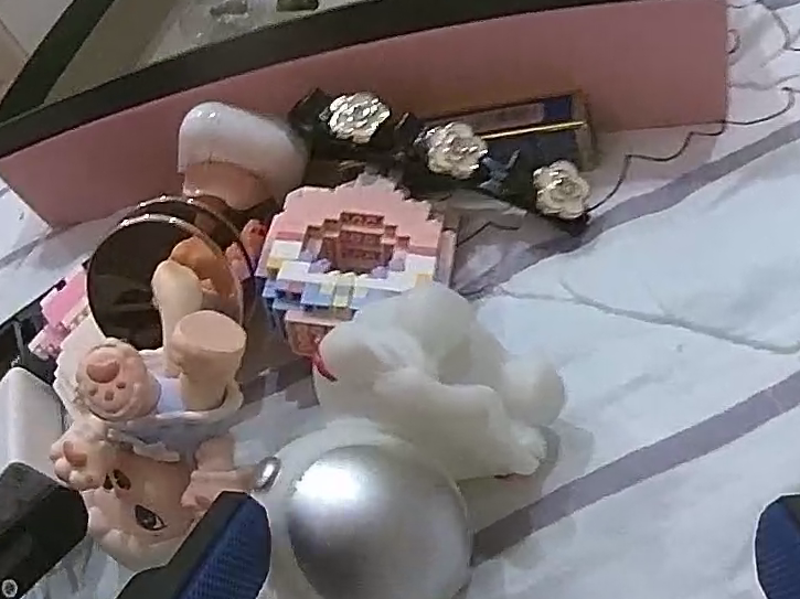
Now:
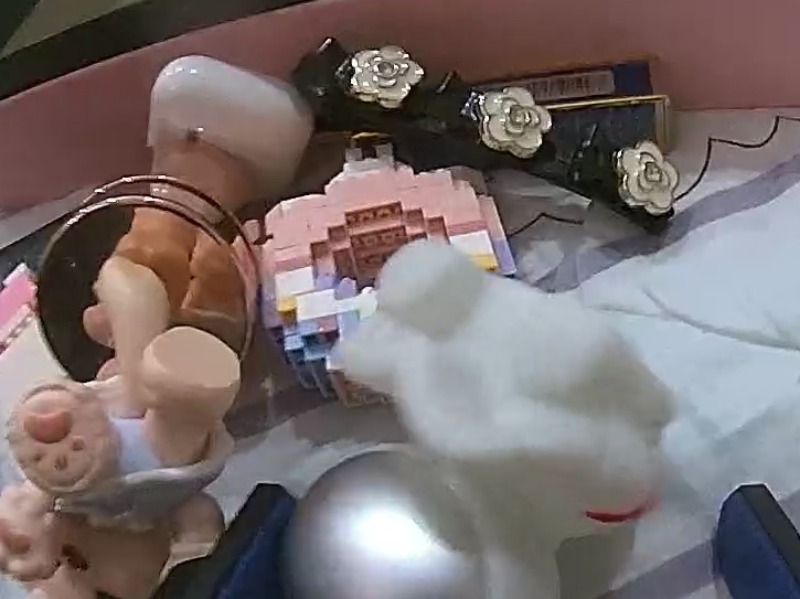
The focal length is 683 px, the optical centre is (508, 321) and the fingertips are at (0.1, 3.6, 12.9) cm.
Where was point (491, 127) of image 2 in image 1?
[435, 156]
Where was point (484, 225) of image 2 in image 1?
[437, 242]
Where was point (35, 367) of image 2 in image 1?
[92, 345]
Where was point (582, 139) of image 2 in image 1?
[508, 161]
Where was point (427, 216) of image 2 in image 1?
[396, 230]
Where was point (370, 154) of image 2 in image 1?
[350, 178]
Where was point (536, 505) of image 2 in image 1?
[462, 464]
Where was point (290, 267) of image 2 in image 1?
[288, 238]
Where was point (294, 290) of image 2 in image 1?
[287, 257]
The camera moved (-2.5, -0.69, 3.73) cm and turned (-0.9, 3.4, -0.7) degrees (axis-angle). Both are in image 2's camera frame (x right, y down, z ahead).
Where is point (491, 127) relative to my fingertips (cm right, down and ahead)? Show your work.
Same point in image 1: (435, 156)
Lens distortion: small
With the camera's turn undone = (435, 156) rotated by (0.9, -3.4, 0.7) degrees = (395, 142)
Parallax in x = 395 - 491 = -96 px
Pixels from centre = 395 - 508 = -113 px
Depth = (focal length * move right - pixels from centre * move ahead) / parallax = (683 * (-2.5) - (-113) * 3.73) / (-96) = (-1707.5 - (-421.49)) / (-96) = -1286.01 / (-96) = 13.4 cm
Right of the camera = (x - centre x) * depth / focal length = (491 - 508) * 13.4 / 683 = -0.3 cm
Down from the camera = (y - centre y) * depth / focal length = (127 - 321) * 13.4 / 683 = -3.8 cm
From the fingertips = (right, down, depth) - fingertips = (-0.3, -3.8, 13.4) - (0.1, 3.6, 12.9) = (-0.4, -7.4, 0.5) cm
Is that point where the fingertips would close? no
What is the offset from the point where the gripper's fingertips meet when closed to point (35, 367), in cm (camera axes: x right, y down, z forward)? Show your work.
Same point in image 1: (92, 345)
Lens distortion: too large to triangulate
Depth by eye ~ 12.9 cm
Right of the camera ~ -10.8 cm
Down from the camera ~ 1.1 cm
From the fingertips = (right, down, depth) - fingertips = (-10.8, 1.1, 12.9) - (0.1, 3.6, 12.9) = (-10.9, -2.5, 0.0) cm
Is that point where the fingertips would close? no
